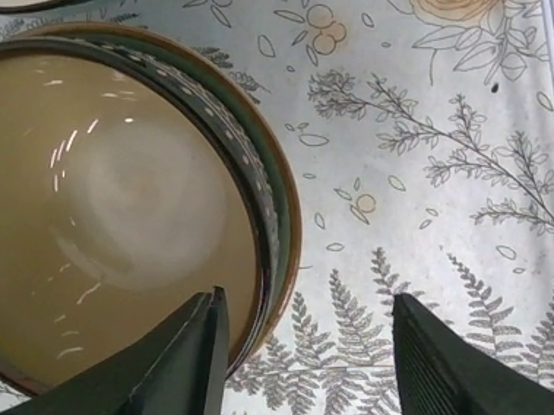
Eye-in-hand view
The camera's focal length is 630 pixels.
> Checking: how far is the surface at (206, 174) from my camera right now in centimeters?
21.2 cm.
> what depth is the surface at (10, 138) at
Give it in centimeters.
19.2 cm.
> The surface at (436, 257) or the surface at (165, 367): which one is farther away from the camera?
The surface at (436, 257).
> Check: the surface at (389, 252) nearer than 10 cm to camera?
No.
